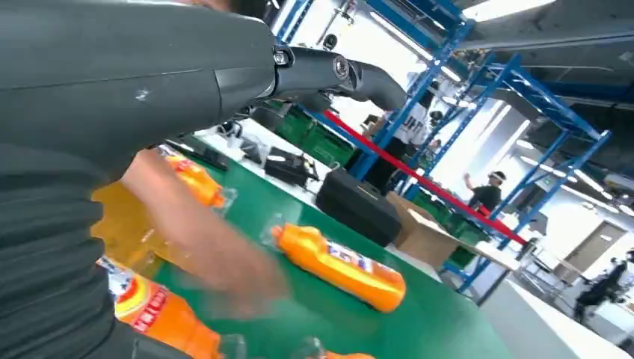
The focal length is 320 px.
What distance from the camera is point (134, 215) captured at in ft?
1.485

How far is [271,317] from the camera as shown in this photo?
1.477ft

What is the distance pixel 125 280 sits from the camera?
10.76 inches

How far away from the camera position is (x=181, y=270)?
0.427 meters

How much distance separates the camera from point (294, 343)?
1.423 ft
